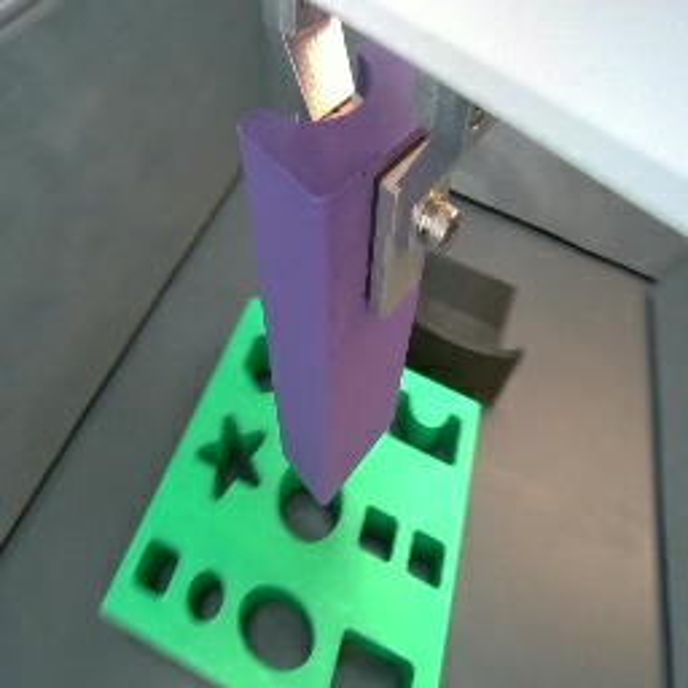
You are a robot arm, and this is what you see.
Measure the surface at (554, 581) to the surface at (450, 536), straight line. Tell me briefly.
=> Roughly 11.9 cm.
From the camera's point of view, which is nearer: the surface at (299, 323) or the surface at (450, 536)? Tell me briefly.
=> Going with the surface at (299, 323).
How far away does the surface at (224, 393) sit from the point where this was shot? Answer in a sentence.
=> The depth is 36.4 cm.
how far apart the surface at (503, 248) and the surface at (670, 520)
Answer in a sentence.
=> I get 28.2 cm.
Would the surface at (307, 232) be farther from the viewpoint than the surface at (670, 520)? Reply YES or NO.
=> NO.
